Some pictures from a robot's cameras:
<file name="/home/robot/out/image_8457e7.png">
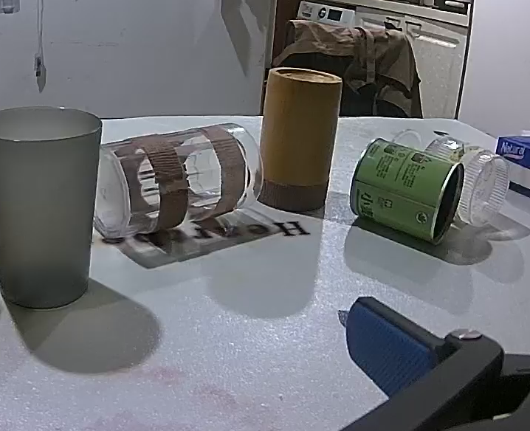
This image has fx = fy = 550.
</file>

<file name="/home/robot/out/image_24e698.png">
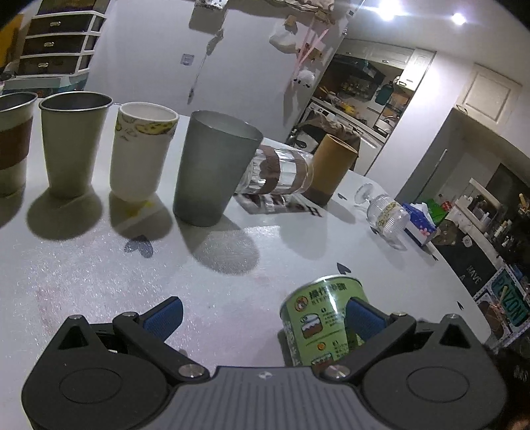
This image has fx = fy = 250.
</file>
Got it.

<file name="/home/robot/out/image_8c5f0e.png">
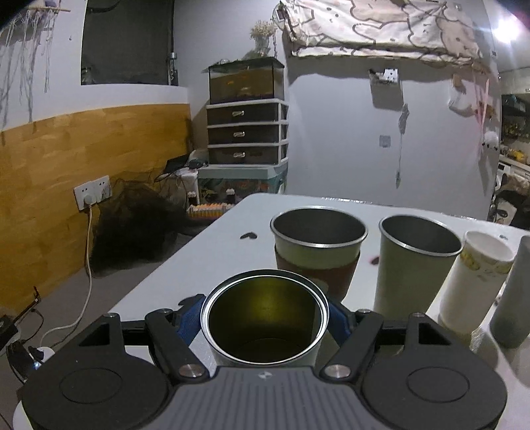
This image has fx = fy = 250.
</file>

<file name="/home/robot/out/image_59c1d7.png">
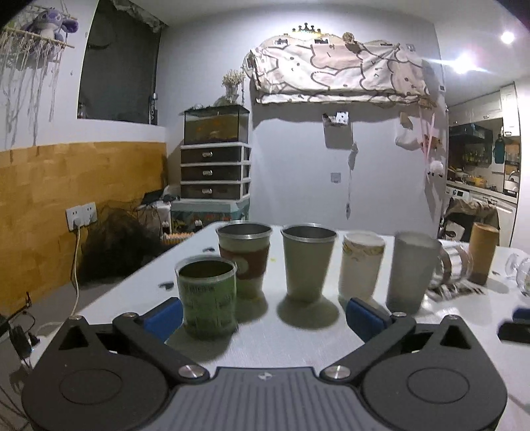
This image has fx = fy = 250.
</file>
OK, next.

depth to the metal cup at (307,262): 33.8 cm
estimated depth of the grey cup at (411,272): 29.8 cm
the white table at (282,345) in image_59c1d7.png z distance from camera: 27.7 cm
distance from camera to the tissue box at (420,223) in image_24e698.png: 54.5 cm
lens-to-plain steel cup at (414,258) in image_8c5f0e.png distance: 17.0 cm
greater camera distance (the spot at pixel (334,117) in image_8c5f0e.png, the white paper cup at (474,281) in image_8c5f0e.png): The spot at pixel (334,117) in image_8c5f0e.png
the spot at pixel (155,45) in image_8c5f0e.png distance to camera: 90.5 cm
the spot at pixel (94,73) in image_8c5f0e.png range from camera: 63.5 cm
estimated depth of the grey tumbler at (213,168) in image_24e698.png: 22.2 cm
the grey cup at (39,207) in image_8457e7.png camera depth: 28.9 cm
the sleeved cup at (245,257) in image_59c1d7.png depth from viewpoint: 34.3 cm
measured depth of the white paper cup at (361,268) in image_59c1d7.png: 32.8 cm
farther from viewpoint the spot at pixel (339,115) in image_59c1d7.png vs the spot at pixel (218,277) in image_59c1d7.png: The spot at pixel (339,115) in image_59c1d7.png
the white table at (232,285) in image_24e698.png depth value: 22.6 cm
